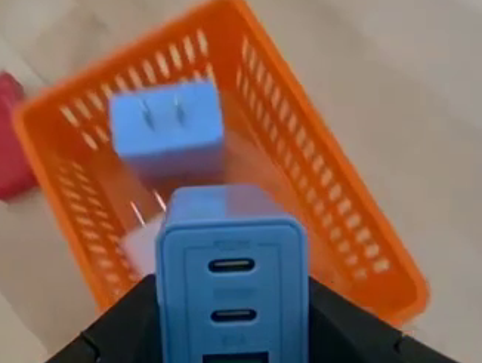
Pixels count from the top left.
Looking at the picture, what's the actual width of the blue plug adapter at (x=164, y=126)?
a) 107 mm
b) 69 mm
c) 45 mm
c
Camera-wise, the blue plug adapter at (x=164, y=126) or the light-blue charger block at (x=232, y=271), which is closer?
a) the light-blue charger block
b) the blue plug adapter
a
